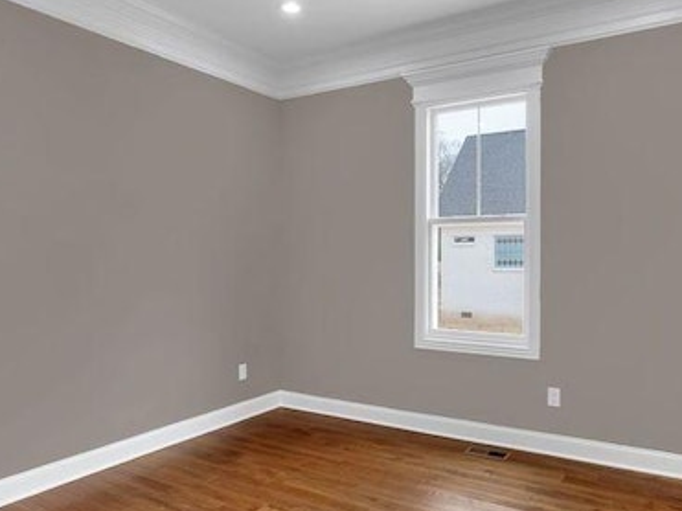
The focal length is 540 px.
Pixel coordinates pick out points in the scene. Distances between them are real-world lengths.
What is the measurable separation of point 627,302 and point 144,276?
10.4 ft

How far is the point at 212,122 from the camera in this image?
13.9ft

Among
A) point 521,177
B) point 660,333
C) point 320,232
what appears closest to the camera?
point 660,333

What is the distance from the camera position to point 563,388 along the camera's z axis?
3.48 meters

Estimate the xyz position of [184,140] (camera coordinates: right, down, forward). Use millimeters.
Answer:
(-1138, -844, 4026)

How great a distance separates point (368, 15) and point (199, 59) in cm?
132

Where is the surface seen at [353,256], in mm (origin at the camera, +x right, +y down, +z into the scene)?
(115, 7, 4461)

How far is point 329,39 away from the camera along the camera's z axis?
4.19m

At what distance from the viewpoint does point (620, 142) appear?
330cm

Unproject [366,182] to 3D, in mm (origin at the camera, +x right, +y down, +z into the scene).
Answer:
(218, -593, 4391)

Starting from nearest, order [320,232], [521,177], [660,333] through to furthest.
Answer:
[660,333] < [521,177] < [320,232]

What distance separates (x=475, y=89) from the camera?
12.6ft

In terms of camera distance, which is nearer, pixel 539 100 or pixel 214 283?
pixel 539 100

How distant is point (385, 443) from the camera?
3.82 m

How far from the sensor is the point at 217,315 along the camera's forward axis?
4267 millimetres

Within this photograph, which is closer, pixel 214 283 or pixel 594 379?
pixel 594 379

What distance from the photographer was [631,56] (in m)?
3.27

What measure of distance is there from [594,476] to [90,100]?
3.84 m

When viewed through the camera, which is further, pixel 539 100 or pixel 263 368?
pixel 263 368

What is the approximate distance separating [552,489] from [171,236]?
2.96 metres

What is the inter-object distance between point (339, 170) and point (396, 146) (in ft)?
1.81

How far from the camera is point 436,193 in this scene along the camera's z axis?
13.7ft

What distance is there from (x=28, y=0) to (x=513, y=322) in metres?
3.60
